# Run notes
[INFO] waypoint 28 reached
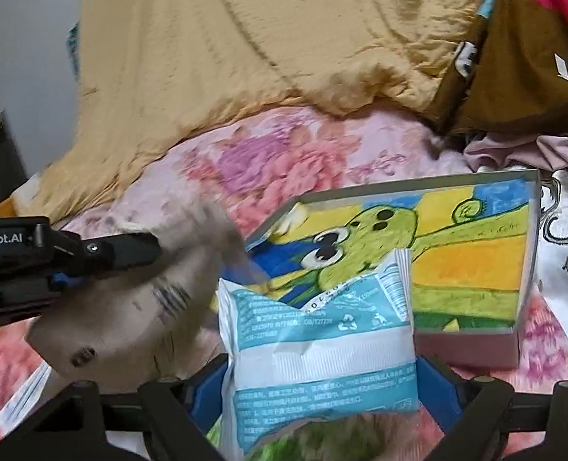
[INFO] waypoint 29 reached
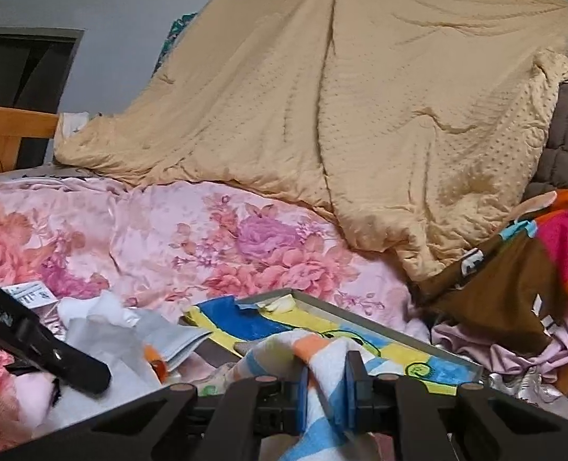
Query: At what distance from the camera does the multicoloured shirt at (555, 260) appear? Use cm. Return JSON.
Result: {"value_cm": 50.3}
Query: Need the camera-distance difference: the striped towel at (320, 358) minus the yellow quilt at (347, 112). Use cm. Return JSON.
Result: {"value_cm": -92.8}
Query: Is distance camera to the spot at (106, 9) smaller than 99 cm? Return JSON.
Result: {"value": false}
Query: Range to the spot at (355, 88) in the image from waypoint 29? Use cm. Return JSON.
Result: {"value_cm": 107.7}
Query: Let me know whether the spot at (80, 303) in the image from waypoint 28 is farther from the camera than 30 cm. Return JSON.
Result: {"value": false}
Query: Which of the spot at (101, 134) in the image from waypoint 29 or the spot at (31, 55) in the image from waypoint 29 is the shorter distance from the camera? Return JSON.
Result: {"value": "spot at (101, 134) in the image from waypoint 29"}
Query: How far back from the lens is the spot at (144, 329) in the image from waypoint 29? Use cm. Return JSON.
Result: {"value_cm": 36.0}
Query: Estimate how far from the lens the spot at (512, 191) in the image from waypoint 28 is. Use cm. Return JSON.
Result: {"value_cm": 38.0}
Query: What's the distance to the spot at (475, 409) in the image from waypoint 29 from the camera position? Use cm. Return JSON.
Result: {"value_cm": 7.1}
